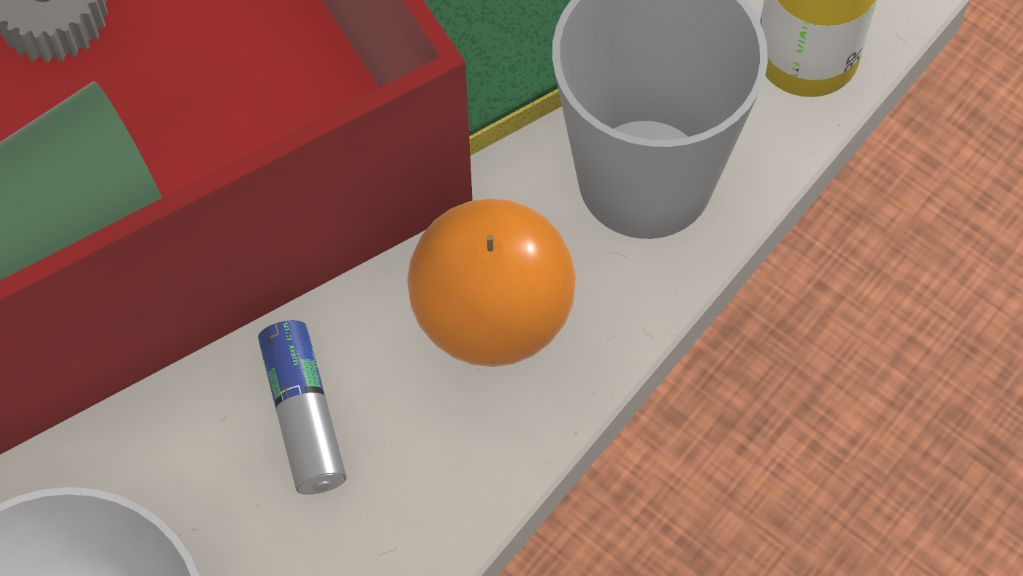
Next: depth of the surface at <880, 137> minus depth of the battery near <302, 407>. Give it in cm. No need to be exact. Format: JSON -> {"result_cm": 82}
Now find how far the cup near <655, 96> is from the battery near <302, 407>. Give it in cm. No need to be exact. Format: JSON -> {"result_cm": 21}
Find the distance between the surface at <306, 230> and the camera. Give it in cm. No need to be exact. Format: JSON -> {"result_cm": 84}
Could you estimate how far the cup near <655, 96> is from the camera? Give it in cm. No need to be exact. Format: JSON -> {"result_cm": 90}
Taking depth into account, what's the distance between the surface at <880, 137> and the surface at <280, 370>? Give it in cm. No need to be exact. Format: JSON -> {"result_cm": 91}
Please give distance of the surface at <302, 506> from the surface at <64, 363>. Give it in cm. No need to be exact. Format: JSON -> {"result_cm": 11}
how far away is the surface at <64, 363> from the camera in this shot
Give it in cm. No need to be exact. Format: JSON -> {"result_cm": 82}
